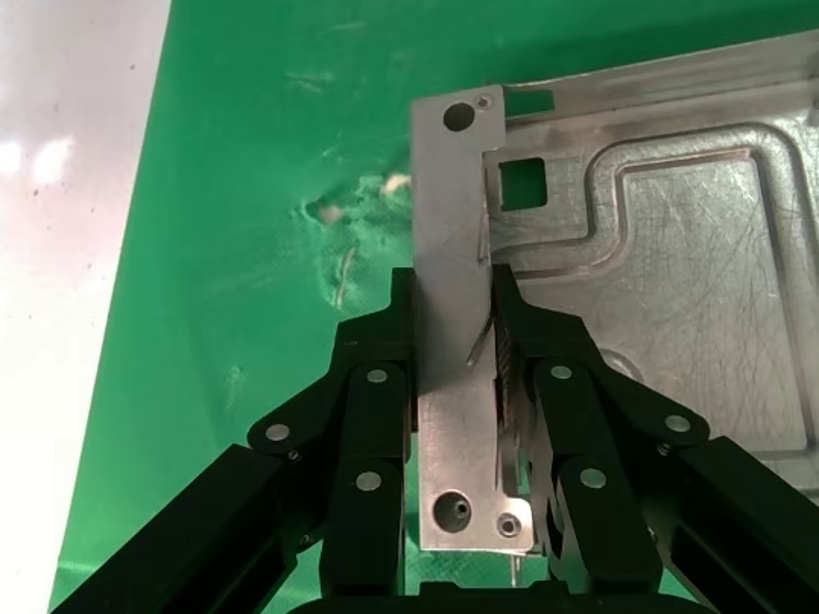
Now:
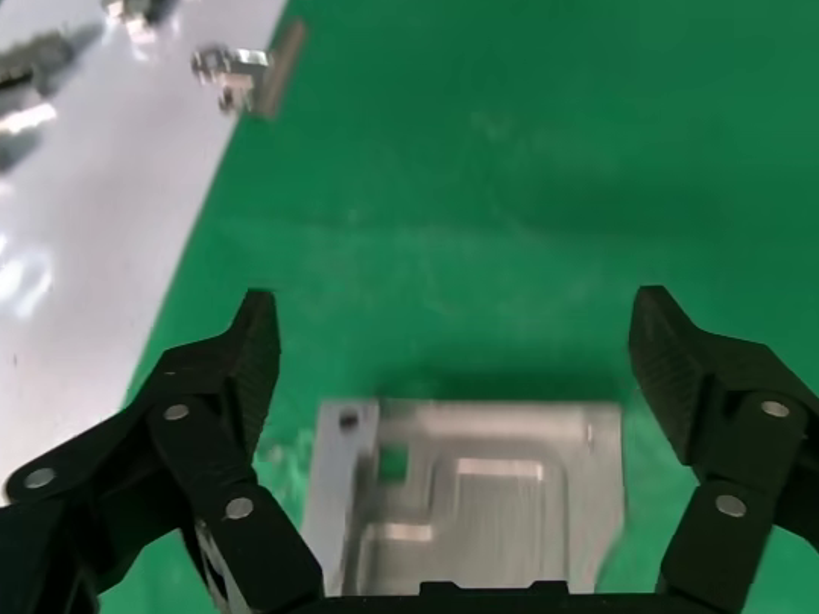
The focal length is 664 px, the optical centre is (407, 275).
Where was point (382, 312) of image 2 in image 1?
[449, 3]
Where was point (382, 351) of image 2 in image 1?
[457, 52]
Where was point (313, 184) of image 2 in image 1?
out of view
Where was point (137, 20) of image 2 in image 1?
out of view
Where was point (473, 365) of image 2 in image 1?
[589, 41]
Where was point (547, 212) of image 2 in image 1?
out of view
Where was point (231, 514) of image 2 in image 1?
on the gripper
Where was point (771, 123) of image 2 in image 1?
out of view
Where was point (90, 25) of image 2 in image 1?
out of view
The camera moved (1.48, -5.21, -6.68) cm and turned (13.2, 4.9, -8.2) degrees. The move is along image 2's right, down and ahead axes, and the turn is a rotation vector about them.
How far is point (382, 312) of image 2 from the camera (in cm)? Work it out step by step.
Same point in image 1: (449, 3)
Lens distortion: small
With the camera's turn undone = (449, 3) rotated by (-13.2, -4.9, 8.2) degrees = (417, 173)
Shift in y = 173 - 312 = -139 px
Pixels from centre = 173 - 275 = -102 px
Depth = (focal length · move down - pixels from centre · move ahead) / shift = (664 · (-5.21) - (-102) · (-6.68)) / (-139) = (-3459.44 - 681.36) / (-139) = -4140.8 / (-139) = 29.8 cm
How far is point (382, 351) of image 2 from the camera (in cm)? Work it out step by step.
Same point in image 1: (457, 52)
Lens distortion: small
With the camera's turn undone = (457, 52) rotated by (-13.2, -4.9, 8.2) degrees = (418, 218)
Shift in y = 218 - 351 = -133 px
Pixels from centre = 218 - 275 = -57 px
Depth = (focal length · move down - pixels from centre · move ahead) / shift = (664 · (-5.21) - (-57) · (-6.68)) / (-133) = (-3459.44 - 380.76) / (-133) = -3840.2 / (-133) = 28.9 cm
